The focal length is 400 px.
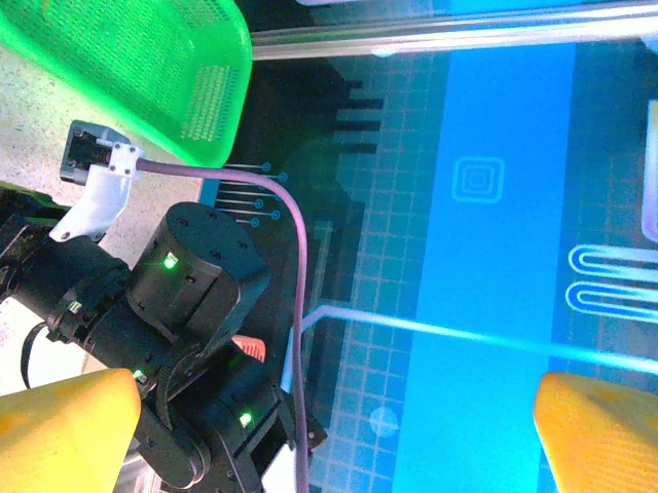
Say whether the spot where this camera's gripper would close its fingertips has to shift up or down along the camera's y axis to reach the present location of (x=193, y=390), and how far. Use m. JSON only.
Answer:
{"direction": "down", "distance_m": 0.054}

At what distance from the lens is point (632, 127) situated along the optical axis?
572mm

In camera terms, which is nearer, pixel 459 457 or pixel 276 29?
pixel 459 457

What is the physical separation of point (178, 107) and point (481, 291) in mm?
557

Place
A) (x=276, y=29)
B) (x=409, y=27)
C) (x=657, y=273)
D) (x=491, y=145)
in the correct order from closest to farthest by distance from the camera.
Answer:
(x=657, y=273) < (x=491, y=145) < (x=409, y=27) < (x=276, y=29)

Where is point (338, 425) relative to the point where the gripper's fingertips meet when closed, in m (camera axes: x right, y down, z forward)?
(0.014, 0.251, 0.539)

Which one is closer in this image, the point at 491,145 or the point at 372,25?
the point at 491,145

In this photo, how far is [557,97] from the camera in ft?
2.02

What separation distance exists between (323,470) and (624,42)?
2.634ft

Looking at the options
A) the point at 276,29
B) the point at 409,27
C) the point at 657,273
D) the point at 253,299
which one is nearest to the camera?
the point at 253,299

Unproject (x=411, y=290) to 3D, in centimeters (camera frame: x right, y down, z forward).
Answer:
(13.1, 7.0, 63.6)

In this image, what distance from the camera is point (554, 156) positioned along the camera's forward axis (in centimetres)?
60.1

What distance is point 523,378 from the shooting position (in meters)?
0.56

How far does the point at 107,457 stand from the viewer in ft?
0.27

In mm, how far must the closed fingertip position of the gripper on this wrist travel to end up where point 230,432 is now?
166

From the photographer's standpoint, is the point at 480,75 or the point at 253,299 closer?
the point at 253,299

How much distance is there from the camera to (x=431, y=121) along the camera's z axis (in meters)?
0.68

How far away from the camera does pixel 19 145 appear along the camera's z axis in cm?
43.3

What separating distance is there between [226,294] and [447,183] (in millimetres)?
514

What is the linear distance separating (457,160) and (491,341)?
11.36 inches

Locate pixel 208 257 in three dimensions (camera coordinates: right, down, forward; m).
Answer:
(-0.065, 0.006, 0.215)

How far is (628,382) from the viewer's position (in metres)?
0.52

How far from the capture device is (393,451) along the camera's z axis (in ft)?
1.96

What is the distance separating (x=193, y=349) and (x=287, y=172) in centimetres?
56.4

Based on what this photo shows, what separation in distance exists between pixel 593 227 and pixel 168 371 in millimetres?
588

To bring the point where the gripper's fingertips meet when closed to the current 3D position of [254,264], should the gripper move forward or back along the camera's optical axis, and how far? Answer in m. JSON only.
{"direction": "forward", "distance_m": 0.144}

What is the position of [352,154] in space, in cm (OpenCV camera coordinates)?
(4.1, -16.3, 71.6)
